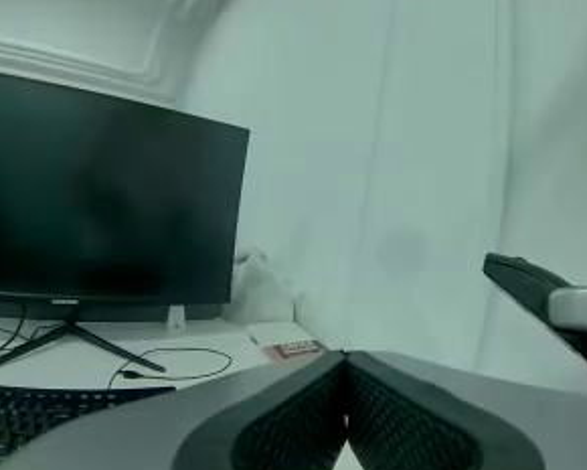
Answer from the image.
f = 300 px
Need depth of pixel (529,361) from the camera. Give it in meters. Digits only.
0.344
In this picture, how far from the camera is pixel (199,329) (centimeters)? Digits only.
70.8
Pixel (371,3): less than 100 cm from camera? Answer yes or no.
yes
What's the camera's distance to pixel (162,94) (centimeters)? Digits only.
283.9
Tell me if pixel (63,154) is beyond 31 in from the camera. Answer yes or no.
no
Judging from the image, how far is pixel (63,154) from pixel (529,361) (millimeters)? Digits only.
773
